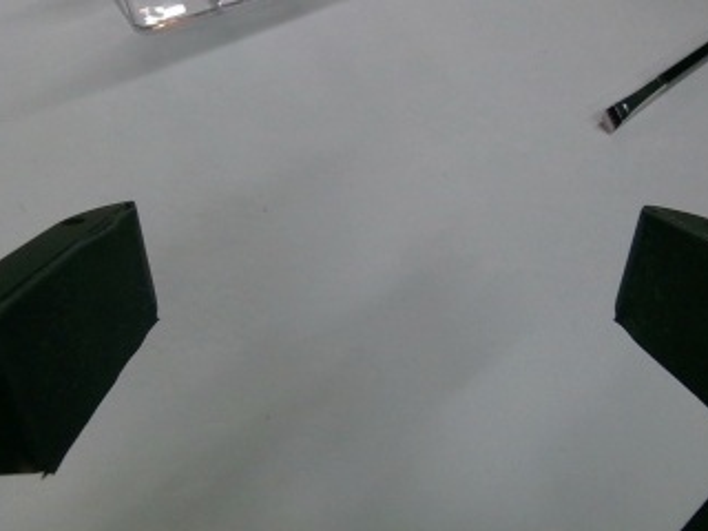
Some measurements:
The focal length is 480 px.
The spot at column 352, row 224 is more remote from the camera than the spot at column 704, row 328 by 12.0 cm.
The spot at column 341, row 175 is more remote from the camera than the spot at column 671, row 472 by 4.8 cm.
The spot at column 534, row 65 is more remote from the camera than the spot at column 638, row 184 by 3.5 cm.
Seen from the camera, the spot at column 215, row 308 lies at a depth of 16.9 cm.
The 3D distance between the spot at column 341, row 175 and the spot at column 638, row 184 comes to 13.4 cm.
